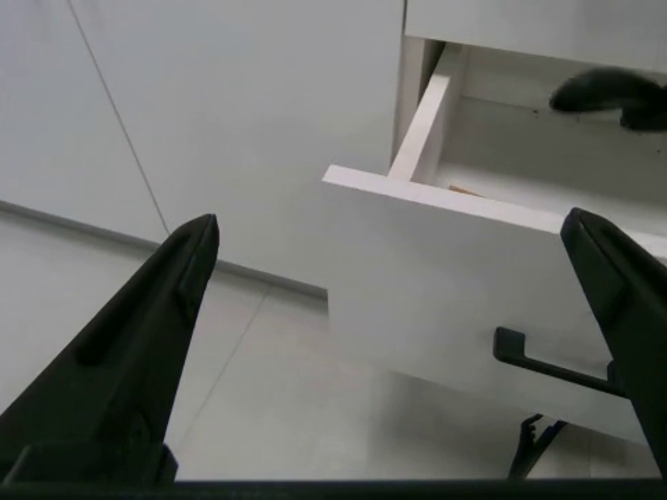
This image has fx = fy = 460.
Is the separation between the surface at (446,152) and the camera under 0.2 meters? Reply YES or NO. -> NO
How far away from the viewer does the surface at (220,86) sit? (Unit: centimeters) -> 54.2
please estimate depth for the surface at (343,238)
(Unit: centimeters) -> 32.1
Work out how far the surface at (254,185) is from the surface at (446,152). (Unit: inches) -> 10.3
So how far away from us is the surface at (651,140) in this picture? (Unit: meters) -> 0.588
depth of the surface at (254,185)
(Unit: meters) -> 0.635
